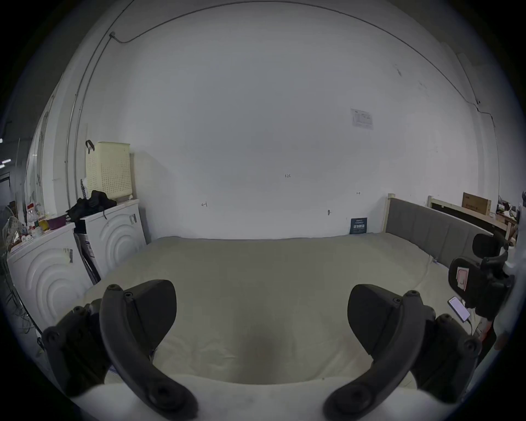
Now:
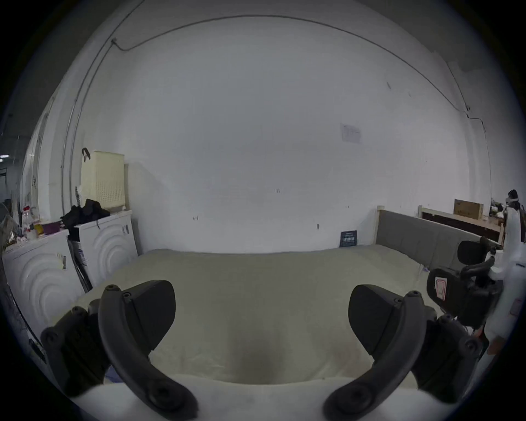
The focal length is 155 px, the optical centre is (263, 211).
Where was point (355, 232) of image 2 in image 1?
[365, 219]
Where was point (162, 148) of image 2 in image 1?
[168, 135]
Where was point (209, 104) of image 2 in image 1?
[216, 89]
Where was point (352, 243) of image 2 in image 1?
[362, 231]
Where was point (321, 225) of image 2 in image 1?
[331, 211]
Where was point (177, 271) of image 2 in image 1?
[187, 258]
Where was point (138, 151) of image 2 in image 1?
[143, 139]
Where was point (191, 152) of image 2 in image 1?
[199, 138]
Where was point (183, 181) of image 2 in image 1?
[191, 167]
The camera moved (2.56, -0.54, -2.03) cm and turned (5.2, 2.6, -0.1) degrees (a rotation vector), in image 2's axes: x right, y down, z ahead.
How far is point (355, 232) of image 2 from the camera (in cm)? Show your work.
Match in image 1: (365, 219)
Lens distortion: too large to triangulate
Depth by eye ≈ 124.7 cm
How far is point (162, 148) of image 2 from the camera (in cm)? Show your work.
Match in image 1: (168, 135)
Lens distortion: too large to triangulate
Depth by eye ≈ 106.6 cm
